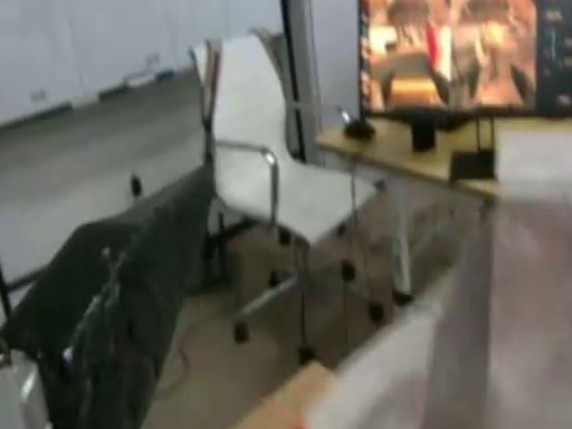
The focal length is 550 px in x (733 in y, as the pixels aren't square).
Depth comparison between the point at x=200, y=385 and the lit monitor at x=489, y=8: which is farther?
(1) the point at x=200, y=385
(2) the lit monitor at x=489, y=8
(1) the point at x=200, y=385
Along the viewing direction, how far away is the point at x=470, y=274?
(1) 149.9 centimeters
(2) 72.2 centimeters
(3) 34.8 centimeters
(3) 34.8 centimeters
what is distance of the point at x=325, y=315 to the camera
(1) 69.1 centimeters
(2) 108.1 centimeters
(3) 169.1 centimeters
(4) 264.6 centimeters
(4) 264.6 centimeters
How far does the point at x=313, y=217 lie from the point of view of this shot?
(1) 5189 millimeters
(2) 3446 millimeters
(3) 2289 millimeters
(3) 2289 millimeters
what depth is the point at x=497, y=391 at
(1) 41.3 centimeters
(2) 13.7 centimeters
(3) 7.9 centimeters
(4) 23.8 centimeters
(1) 41.3 centimeters
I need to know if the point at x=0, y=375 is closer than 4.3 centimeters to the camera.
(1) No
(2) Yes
(1) No
